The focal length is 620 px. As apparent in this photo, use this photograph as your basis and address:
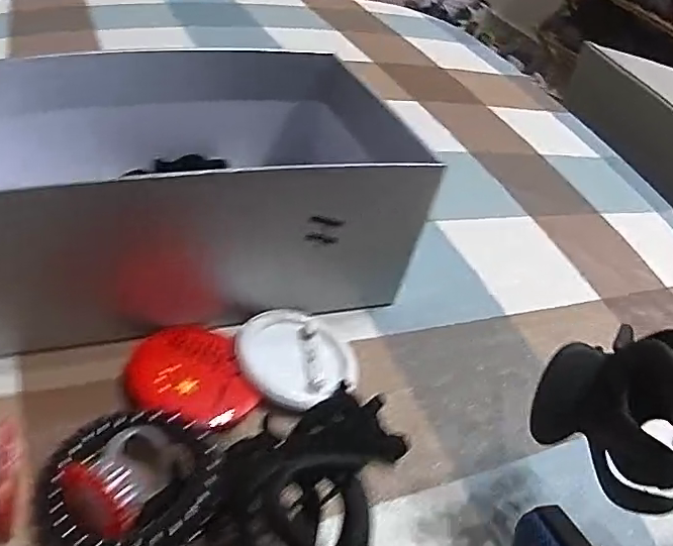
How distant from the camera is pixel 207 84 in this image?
250 millimetres

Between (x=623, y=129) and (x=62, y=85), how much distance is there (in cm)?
42.9

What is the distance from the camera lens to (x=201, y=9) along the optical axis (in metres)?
0.467

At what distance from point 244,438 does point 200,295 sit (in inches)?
1.93

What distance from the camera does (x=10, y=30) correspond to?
0.381 meters

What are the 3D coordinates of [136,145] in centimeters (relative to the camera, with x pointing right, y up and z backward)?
(-8.4, 5.6, -25.3)

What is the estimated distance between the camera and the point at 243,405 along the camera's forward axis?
183 mm

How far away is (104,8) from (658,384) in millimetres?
462

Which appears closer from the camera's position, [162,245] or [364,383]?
[162,245]

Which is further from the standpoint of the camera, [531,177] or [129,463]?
[531,177]

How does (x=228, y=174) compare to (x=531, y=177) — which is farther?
(x=531, y=177)

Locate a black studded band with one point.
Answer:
(127, 498)

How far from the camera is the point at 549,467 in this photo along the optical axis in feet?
0.657

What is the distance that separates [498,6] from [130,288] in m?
2.292

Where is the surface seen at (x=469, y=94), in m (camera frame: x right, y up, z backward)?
(0.100, 0.133, -0.442)

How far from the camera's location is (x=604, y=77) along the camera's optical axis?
0.484 meters

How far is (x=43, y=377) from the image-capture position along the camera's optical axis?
17.8cm

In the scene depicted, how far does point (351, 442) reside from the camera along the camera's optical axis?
0.179 m
